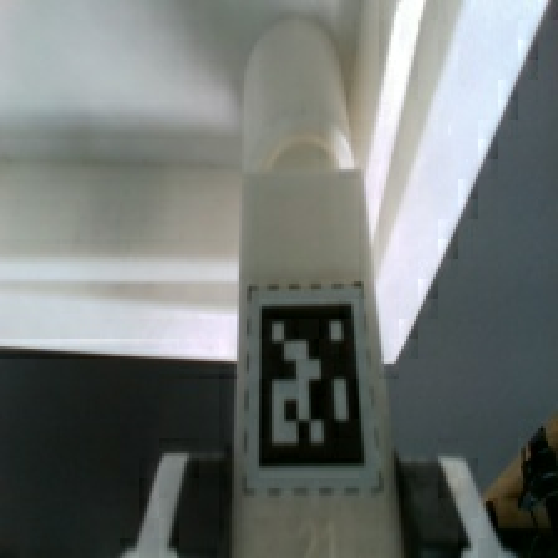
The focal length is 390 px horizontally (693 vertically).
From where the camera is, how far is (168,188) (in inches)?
5.82

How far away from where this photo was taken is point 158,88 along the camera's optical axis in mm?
133

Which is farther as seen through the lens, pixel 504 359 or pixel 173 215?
pixel 504 359

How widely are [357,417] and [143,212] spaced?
0.321 feet

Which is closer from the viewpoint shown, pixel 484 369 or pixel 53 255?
pixel 53 255

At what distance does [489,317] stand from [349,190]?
151mm

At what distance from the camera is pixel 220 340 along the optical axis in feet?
0.50

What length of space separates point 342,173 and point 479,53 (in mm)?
41

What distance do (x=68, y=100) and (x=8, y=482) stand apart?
0.21 metres

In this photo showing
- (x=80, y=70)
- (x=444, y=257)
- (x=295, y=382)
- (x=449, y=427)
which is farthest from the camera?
(x=449, y=427)

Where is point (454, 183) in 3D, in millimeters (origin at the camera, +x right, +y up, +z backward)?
(52, 16, -120)

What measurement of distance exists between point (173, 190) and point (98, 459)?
0.16 m

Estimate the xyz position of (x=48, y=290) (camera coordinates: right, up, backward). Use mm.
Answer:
(-81, -3, -137)

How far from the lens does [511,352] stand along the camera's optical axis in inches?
8.80

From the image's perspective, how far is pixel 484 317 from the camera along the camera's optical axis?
0.21m

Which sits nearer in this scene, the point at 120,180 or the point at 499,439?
the point at 120,180

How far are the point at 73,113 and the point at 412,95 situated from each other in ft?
0.36

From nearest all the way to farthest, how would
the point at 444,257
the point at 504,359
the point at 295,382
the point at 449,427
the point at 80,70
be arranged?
the point at 295,382 → the point at 80,70 → the point at 444,257 → the point at 504,359 → the point at 449,427

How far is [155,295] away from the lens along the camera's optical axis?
0.14 m

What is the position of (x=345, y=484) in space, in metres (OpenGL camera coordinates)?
(0.011, -0.022, -0.072)

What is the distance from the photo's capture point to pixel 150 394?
0.734 feet

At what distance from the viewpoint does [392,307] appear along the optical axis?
148mm

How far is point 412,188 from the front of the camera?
12.0 centimetres
